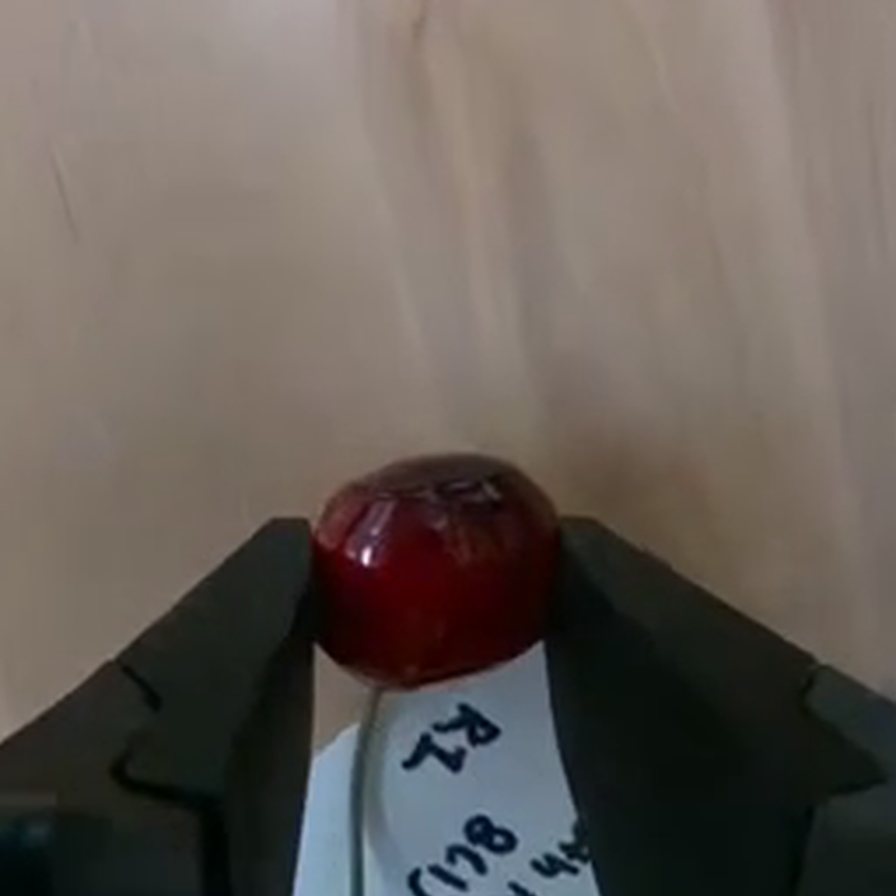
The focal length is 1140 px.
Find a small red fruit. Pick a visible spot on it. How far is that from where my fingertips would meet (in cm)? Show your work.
Where the fingertips would meet: at (448, 580), depth ≈ 11.0 cm
Small red fruit: at (442, 530), depth ≈ 9.8 cm
Ahead = object depth − fingertip depth = 9.8 − 11.0 = -1.2 cm
Right of the fingertips ≈ -0.2 cm
Down from the fingertips ≈ -0.6 cm
Distance = √(ahead² + right² + down²) = √((-1.2)² + (-0.2)² + (-0.6)²) = 1.4 cm
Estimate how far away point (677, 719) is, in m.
0.074
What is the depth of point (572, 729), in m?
0.095
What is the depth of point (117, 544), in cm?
11.3
